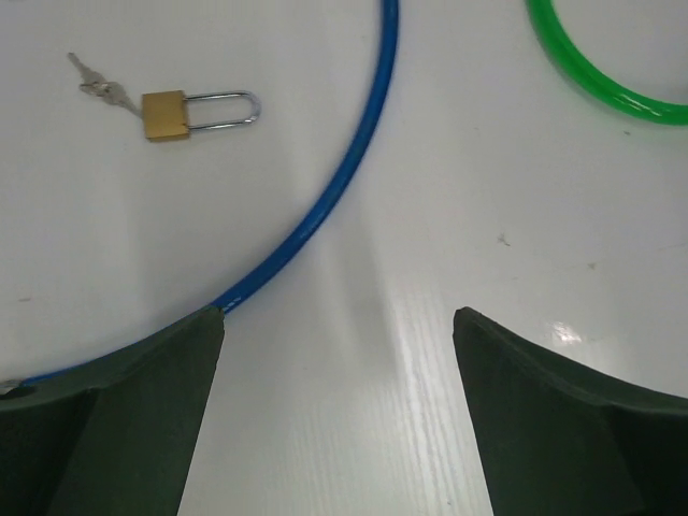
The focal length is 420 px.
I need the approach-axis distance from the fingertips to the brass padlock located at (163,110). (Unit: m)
That'd be 0.16 metres.

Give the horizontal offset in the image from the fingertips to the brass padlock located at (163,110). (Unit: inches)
Approximately 4 inches to the left.

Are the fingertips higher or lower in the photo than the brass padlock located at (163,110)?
The fingertips are lower in the photo.

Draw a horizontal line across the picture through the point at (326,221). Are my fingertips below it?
Yes.

